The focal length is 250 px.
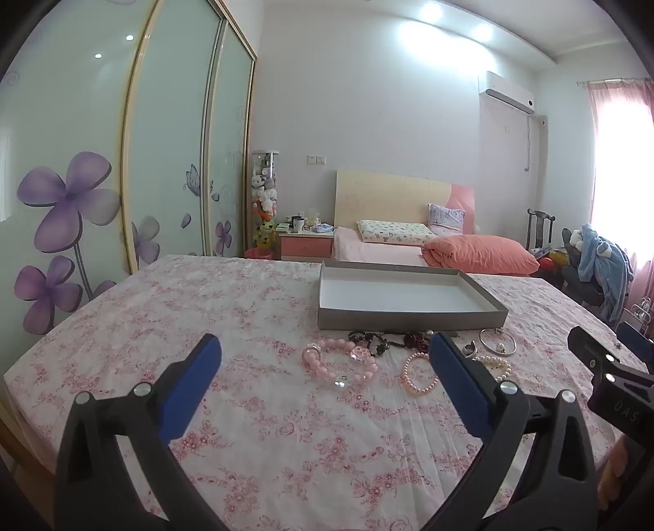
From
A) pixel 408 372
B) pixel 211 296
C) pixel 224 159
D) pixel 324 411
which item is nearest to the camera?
pixel 324 411

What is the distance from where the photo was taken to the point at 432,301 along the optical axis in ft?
1.463

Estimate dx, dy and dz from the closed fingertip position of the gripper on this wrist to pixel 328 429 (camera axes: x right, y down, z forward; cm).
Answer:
(0.3, 11.4, 6.5)

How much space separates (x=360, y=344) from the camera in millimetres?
324

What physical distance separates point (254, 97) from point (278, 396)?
2.633 metres

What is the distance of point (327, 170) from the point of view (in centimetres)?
229.1

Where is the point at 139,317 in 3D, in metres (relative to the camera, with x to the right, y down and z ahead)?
(-0.303, 0.083, 0.320)

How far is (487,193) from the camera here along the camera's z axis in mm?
2345

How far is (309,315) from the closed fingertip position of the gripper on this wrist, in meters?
0.262

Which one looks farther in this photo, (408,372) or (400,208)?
(400,208)

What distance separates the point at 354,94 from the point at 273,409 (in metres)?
2.593

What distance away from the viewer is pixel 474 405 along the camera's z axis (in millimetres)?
64

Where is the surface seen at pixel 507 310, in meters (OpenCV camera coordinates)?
(0.308, 0.075, 0.343)

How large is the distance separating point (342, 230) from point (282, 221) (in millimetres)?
619

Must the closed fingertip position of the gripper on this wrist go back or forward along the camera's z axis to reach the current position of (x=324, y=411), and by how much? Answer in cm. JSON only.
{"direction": "forward", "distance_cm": 8.6}

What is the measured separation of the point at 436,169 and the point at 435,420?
8.499 feet

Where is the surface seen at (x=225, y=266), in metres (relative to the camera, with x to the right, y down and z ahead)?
(-0.240, -0.001, 0.564)

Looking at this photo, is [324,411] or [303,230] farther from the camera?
[303,230]

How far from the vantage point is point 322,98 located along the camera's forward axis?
2.043 metres

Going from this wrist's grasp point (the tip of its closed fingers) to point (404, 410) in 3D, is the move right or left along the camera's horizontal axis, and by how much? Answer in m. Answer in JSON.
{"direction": "right", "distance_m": 0.079}

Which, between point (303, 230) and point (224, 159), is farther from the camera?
point (303, 230)

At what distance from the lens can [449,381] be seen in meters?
0.085

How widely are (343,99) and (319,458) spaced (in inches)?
102.33

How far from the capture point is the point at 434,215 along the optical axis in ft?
7.375

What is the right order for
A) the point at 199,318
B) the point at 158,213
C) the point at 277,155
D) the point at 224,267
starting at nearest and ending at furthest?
the point at 199,318, the point at 224,267, the point at 158,213, the point at 277,155

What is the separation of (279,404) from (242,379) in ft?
0.175

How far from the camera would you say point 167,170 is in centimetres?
105.8
